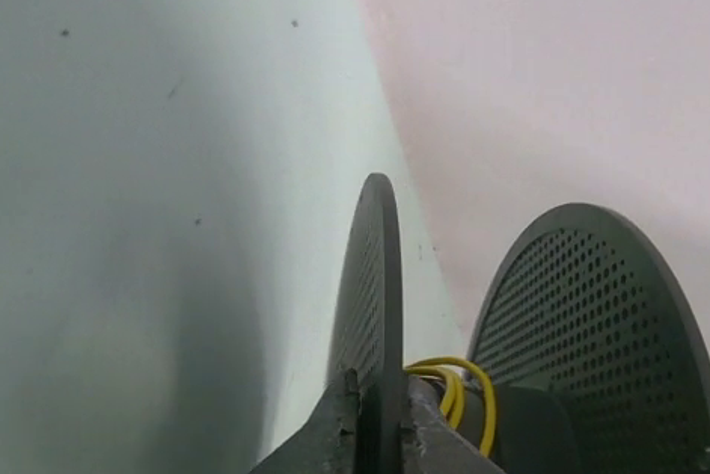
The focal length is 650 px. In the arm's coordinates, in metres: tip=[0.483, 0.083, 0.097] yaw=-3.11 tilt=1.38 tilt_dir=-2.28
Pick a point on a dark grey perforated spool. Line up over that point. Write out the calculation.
Dark grey perforated spool: pixel (588, 337)
Spot straight below the gripper: (380, 384)
Gap right in the picture ~ 0.050 m
Gap up in the picture ~ 0.007 m
Picture right, in the arm's axes = (cos(yaw), sin(yaw)) = (cos(-3.11), sin(-3.11)) = (-1.000, -0.032)
Picture up, in the arm's axes = (-sin(yaw), cos(yaw)) = (0.032, -1.000)
Move = gap right * picture right + gap up * picture up = 0.050 * (-1.000, -0.032) + 0.007 * (0.032, -1.000) = (-0.050, -0.009) m
Target = tip + move = (0.483, 0.083) + (-0.050, -0.009) = (0.433, 0.074) m
Length of the move = sqrt((-0.050)**2 + (-0.009)**2) = 0.051 m
Lined up before the move (within 0.02 m)? 0.051 >= 0.02, so no
